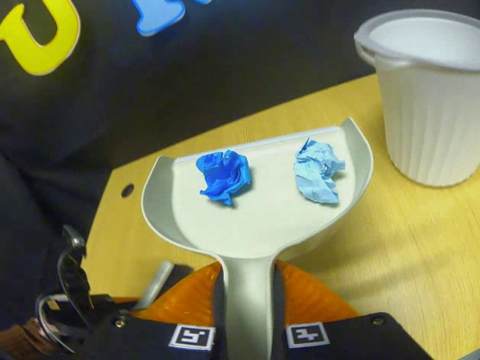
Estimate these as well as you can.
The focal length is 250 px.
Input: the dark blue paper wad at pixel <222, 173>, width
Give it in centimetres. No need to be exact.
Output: I'd estimate 4 centimeters.
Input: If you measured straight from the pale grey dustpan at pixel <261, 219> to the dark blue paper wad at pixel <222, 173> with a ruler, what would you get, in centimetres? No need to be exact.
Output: approx 5 centimeters
